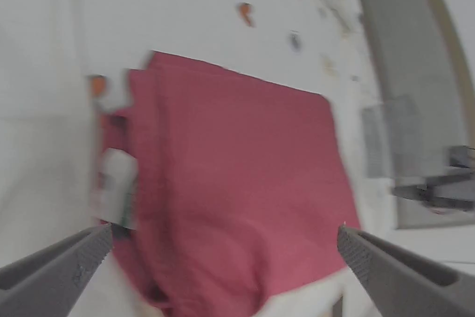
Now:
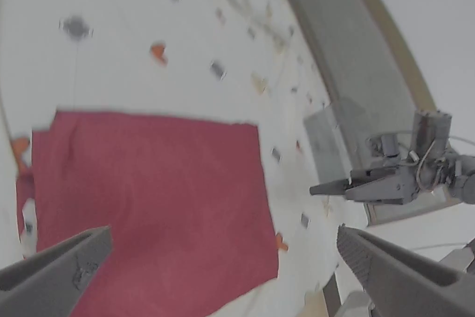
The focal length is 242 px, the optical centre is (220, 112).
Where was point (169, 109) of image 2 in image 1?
[253, 74]
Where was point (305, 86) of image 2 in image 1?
[363, 77]
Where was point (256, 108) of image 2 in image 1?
[329, 88]
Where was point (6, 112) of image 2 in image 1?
[88, 44]
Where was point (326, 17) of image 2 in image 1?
[388, 11]
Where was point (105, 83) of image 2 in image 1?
[195, 33]
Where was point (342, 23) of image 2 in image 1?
[405, 20]
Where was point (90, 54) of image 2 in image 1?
[181, 0]
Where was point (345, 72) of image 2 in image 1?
[401, 70]
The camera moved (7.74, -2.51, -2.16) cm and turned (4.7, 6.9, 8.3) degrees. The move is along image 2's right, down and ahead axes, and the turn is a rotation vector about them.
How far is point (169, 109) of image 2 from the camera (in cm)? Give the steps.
Match in image 1: (253, 74)
Lens distortion: small
Corrected for the turn = (253, 74) rotated by (-4.7, -6.9, -8.3) degrees = (219, 92)
Disparity in x = 219 - 169 = 50 px
Pixels from centre = 219 - 220 = -1 px
Depth = (focal length · move right - pixels from centre · move ahead) / disparity = (242 · 7.74 - (-1) · (-2.16)) / 50 = (1873.08 - 2.16) / 50 = 1870.92 / 50 = 37.4 cm
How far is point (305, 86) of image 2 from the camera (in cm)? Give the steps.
Match in image 1: (363, 77)
Lens distortion: too large to triangulate
Depth ≈ 86.7 cm
